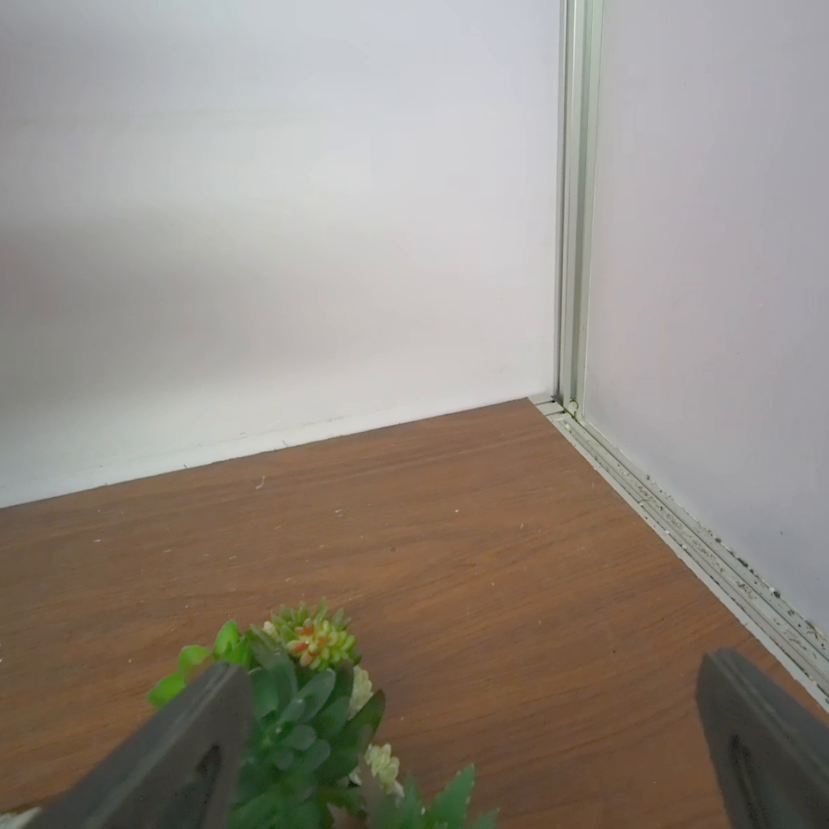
Q1. Distance between end-effector fingertips and the small potted plant near x=305, y=690?
A1. About 11.3 centimeters.

